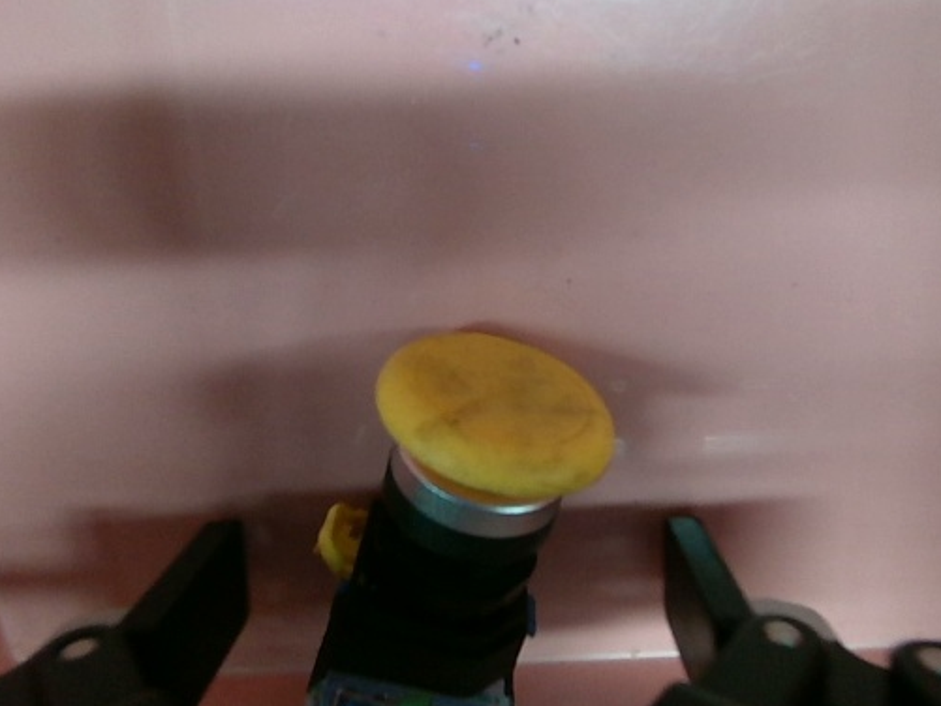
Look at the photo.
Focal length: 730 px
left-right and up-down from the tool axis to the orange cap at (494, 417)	right by 0.9 cm, then up by 4.1 cm
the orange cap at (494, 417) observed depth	11.8 cm
